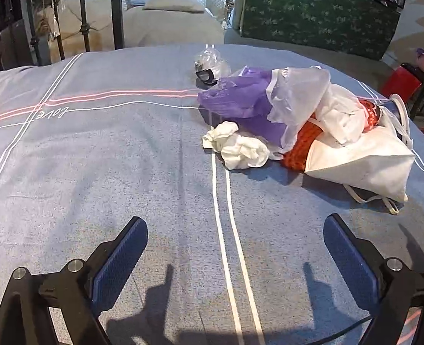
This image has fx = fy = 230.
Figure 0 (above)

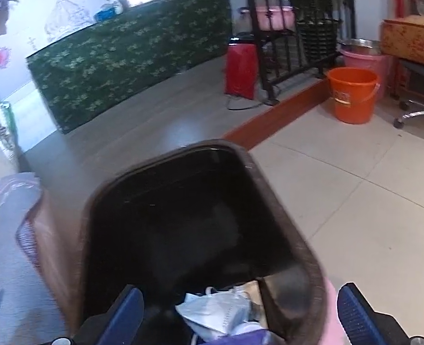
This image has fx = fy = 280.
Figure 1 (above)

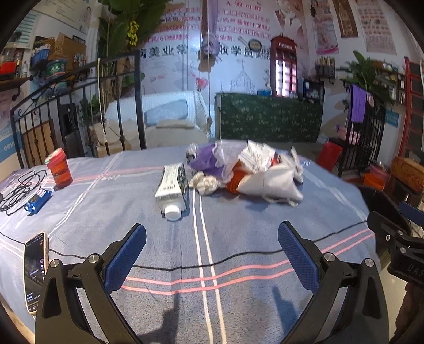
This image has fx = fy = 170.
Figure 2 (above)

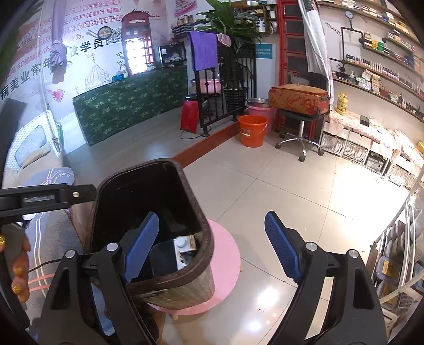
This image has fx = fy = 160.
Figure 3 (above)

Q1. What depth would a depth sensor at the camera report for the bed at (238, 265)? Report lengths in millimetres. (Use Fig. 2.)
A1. 161 millimetres.

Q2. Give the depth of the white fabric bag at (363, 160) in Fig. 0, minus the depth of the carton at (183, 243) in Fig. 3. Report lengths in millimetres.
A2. -209 millimetres.

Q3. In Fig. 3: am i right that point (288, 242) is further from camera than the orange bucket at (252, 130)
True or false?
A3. False.

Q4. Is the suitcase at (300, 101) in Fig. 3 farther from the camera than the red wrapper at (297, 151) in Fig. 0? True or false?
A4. True.

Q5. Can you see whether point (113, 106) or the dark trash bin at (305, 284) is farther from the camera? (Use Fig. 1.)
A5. Point (113, 106).

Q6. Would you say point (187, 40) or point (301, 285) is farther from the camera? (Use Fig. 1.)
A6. Point (187, 40).

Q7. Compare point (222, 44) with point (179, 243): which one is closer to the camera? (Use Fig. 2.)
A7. Point (179, 243).

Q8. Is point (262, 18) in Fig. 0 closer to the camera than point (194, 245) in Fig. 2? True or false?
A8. False.

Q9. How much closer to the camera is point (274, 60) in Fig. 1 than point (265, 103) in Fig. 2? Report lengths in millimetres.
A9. 825 millimetres.

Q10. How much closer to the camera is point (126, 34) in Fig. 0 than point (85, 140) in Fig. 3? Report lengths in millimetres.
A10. 776 millimetres.

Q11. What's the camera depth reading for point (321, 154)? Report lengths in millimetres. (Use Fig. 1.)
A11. 1230 millimetres.

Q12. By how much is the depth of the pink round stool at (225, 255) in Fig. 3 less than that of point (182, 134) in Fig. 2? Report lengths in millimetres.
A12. 961 millimetres.

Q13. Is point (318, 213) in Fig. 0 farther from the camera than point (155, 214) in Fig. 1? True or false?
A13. False.

